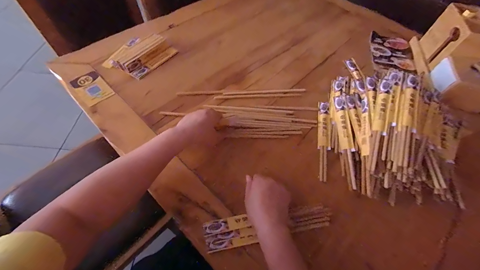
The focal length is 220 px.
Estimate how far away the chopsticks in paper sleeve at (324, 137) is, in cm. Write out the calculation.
Edge pixels: (324, 102), (324, 182)
Physical size: about 20.2 cm
Size in pixels = 182 - 102 = 80 px
Distance = focal length * physical size / size in pixels = 220 * 20.2 / 80 = 55.5 cm
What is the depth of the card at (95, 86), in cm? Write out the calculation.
Edge pixels: (82, 75), (102, 100)
Physical size: about 8.9 cm
Size in pixels = sqrt((102 - 82)^2 + (100 - 75)^2) = 32 px
Distance = focal length * physical size / size in pixels = 220 * 8.9 / 32 = 61.2 cm
